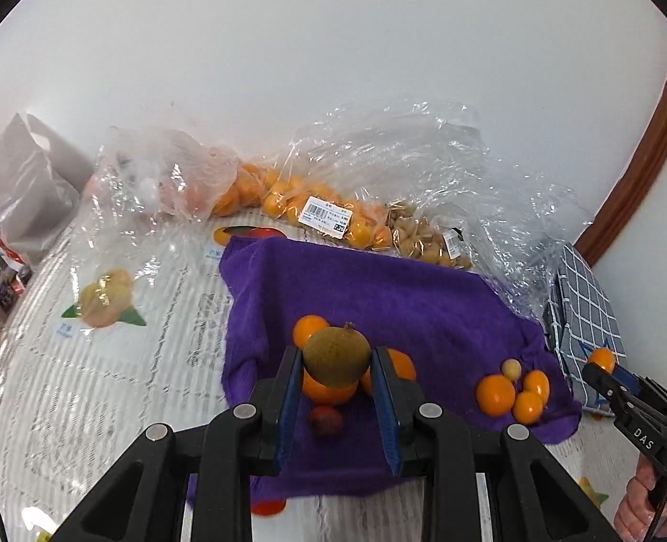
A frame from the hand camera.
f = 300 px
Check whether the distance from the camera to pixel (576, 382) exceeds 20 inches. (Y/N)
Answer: N
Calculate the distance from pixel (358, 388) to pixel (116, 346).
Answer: about 7.7 inches
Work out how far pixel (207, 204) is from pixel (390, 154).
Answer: about 9.5 inches
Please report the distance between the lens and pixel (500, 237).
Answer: about 13.7 inches
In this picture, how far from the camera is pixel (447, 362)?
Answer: about 10.3 inches
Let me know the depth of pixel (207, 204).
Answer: about 11.3 inches
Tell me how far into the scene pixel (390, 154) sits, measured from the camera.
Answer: about 14.6 inches
